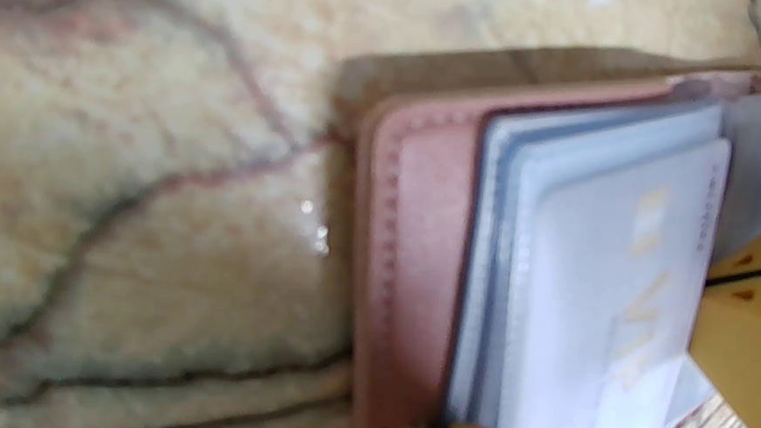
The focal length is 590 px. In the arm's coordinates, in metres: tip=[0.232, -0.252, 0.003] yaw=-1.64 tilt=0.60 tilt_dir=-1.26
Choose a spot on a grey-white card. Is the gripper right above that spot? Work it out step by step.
Grey-white card: pixel (611, 287)
Spot straight below the gripper: (406, 426)
Gap right in the image ≈ 0.032 m
Gap up in the image ≈ 0.023 m
Image right, in the arm's axes = (cos(yaw), sin(yaw)) = (cos(-1.64), sin(-1.64)) = (-0.069, -0.998)
Image up, in the arm's axes = (-sin(yaw), cos(yaw)) = (0.998, -0.069)
Move = gap right × image right + gap up × image up = 0.032 × (-0.069, -0.998) + 0.023 × (0.998, -0.069) = (0.021, -0.034) m
New position = tip + move = (0.232, -0.252) + (0.021, -0.034) = (0.253, -0.286) m
Length of the move = √(0.021² + (-0.034)²) = 0.040 m
Lined up (within 0.02 m)? 0.040 ≥ 0.02, so no
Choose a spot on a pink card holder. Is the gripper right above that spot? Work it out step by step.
Pink card holder: pixel (410, 252)
Spot straight below the gripper: (406, 426)
Gap right in the image ≈ -0.003 m
Gap up in the image ≈ 0.037 m
Image right, in the arm's axes = (cos(yaw), sin(yaw)) = (cos(-1.64), sin(-1.64)) = (-0.069, -0.998)
Image up, in the arm's axes = (-sin(yaw), cos(yaw)) = (0.998, -0.069)
Move = gap right × image right + gap up × image up = -0.003 × (-0.069, -0.998) + 0.037 × (0.998, -0.069) = (0.037, 0.000) m
New position = tip + move = (0.232, -0.252) + (0.037, 0.000) = (0.269, -0.252) m
Length of the move = √(0.037² + 0.000²) = 0.037 m
Lined up (within 0.02 m)? 0.037 ≥ 0.02, so no
